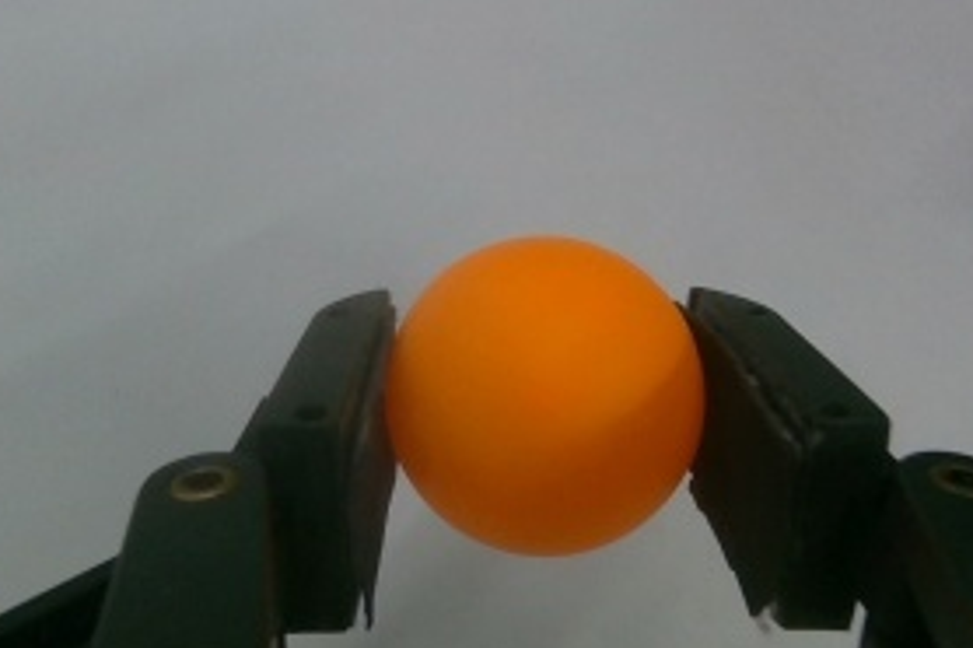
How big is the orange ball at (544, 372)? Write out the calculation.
Real size ~ 3.4 cm
Edge pixels: (544, 239), (544, 555)
Apparent size = 555 - 239 = 316 px
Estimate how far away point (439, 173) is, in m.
0.217
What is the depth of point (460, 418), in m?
0.078
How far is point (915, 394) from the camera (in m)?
0.225
